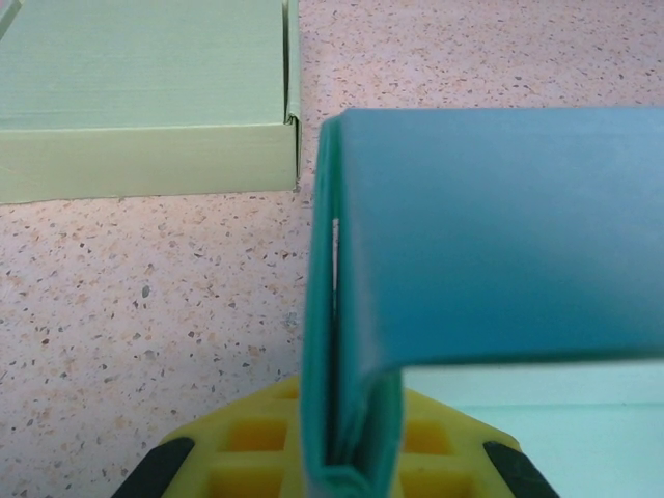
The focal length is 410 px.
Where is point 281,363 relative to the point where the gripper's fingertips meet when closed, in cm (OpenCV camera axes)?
(-2.1, 1.1, 6.5)

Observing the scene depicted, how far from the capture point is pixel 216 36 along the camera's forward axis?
20.5 centimetres

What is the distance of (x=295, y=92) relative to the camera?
182 mm

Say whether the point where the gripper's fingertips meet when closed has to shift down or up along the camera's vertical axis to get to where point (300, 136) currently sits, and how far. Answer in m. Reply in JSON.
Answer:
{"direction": "up", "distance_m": 0.085}

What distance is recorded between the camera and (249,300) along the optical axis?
0.565 feet

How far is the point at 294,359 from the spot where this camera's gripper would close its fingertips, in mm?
69

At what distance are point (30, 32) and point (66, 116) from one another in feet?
0.227

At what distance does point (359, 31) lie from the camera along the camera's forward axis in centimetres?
28.5

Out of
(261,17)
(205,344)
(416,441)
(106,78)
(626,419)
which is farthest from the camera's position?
(261,17)

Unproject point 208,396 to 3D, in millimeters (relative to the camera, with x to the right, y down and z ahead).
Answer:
(-47, 56, 151)

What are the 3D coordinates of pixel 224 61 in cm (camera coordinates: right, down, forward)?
(-5.2, -9.0, 19.4)

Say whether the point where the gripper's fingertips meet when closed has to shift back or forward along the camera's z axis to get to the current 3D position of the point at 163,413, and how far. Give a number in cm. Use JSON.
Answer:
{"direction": "forward", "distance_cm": 5.4}

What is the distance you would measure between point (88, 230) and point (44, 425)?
0.085m

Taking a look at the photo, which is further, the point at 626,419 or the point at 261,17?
the point at 261,17

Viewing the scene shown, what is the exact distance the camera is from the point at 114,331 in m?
0.163

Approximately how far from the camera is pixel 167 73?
0.188m

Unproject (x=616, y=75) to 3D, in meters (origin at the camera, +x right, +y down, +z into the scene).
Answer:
(0.192, -0.116, 0.269)

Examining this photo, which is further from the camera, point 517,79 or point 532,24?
point 532,24

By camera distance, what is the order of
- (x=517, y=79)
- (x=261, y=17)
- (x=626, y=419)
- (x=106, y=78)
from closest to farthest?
(x=626, y=419) < (x=106, y=78) < (x=261, y=17) < (x=517, y=79)

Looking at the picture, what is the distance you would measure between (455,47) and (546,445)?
0.252 m

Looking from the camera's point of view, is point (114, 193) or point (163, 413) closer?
point (163, 413)

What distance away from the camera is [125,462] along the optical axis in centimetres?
13.8

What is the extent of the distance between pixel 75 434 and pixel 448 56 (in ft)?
0.955

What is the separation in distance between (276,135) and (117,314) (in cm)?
10.1

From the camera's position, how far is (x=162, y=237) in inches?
7.39

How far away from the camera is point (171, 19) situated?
0.211m

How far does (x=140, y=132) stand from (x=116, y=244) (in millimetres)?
53
